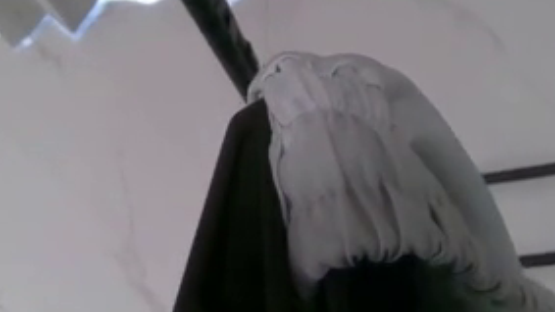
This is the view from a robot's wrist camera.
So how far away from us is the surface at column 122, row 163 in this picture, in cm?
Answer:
128.7 cm
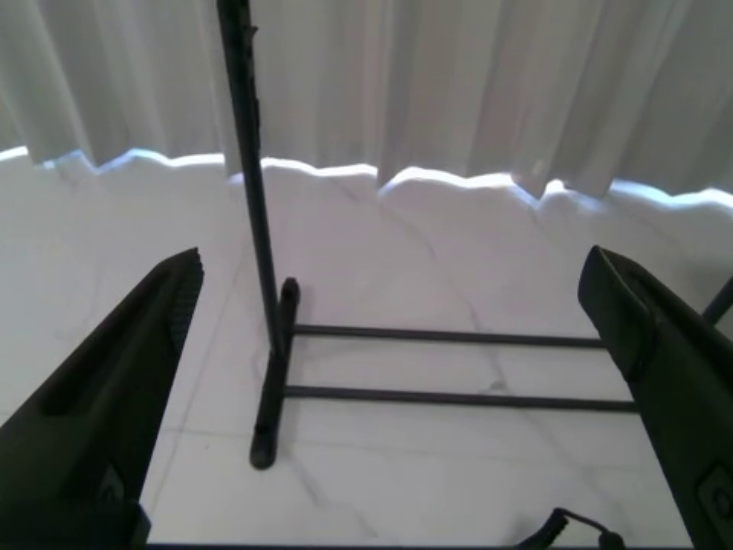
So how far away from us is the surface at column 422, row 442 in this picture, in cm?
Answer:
83.5 cm
